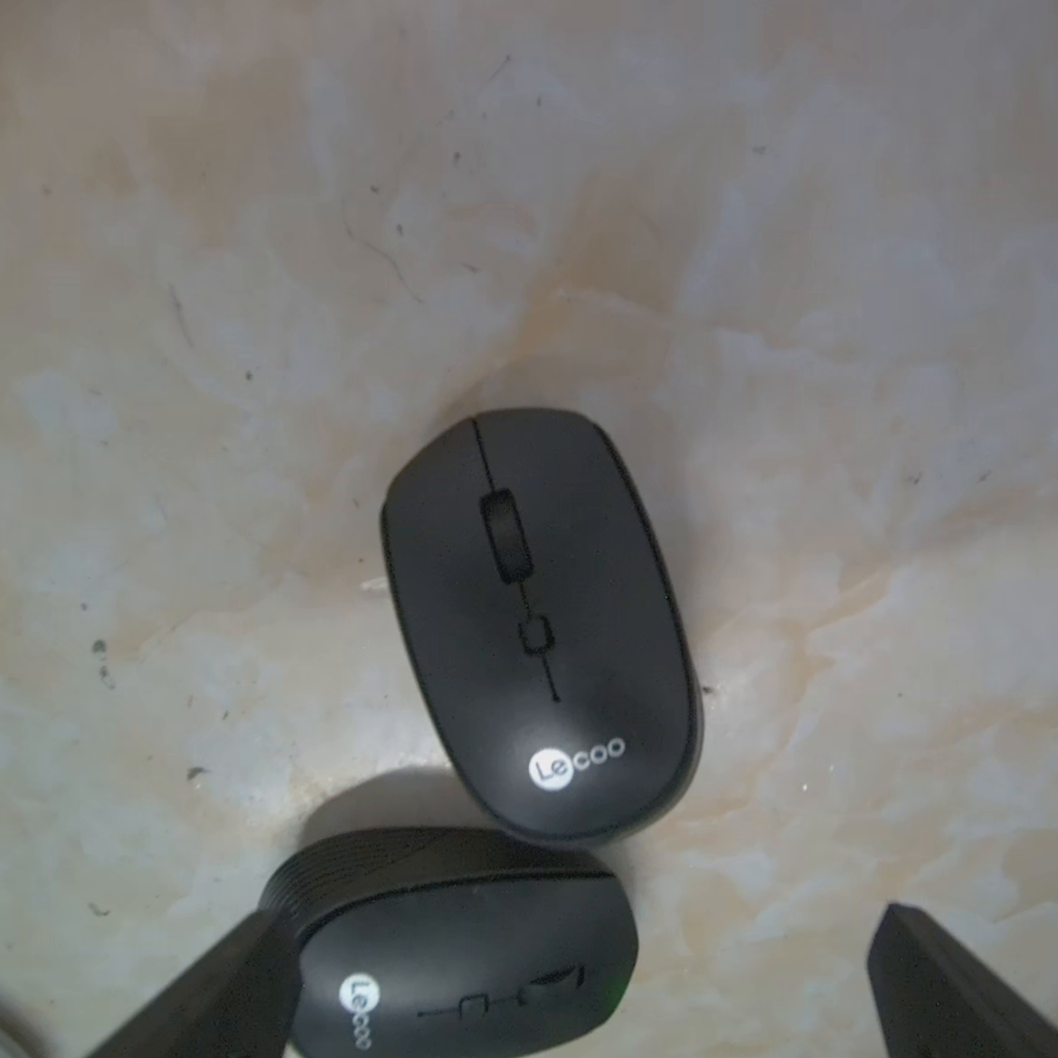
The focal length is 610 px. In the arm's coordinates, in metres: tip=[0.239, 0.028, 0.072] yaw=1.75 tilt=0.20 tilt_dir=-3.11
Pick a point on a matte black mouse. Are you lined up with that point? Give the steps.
Matte black mouse: pixel (538, 612)
Spot straight below the gripper: (589, 790)
Offset right in the image ≈ -0.010 m
Offset up in the image ≈ 0.035 m
Image right, in the arm's axes = (cos(yaw), sin(yaw)) = (cos(1.75), sin(1.75)) = (-0.178, 0.984)
Image up, in the arm's axes = (-sin(yaw), cos(yaw)) = (-0.984, -0.178)
Move = offset right × image right + offset up × image up = -0.010 × (-0.178, 0.984) + 0.035 × (-0.984, -0.178) = (-0.033, -0.016) m
Target = tip + move = (0.239, 0.028) + (-0.033, -0.016) = (0.206, 0.012) m
Length of the move = √((-0.033)² + (-0.016)²) = 0.037 m
Lined up (within 0.02 m)? 0.037 ≥ 0.02, so no
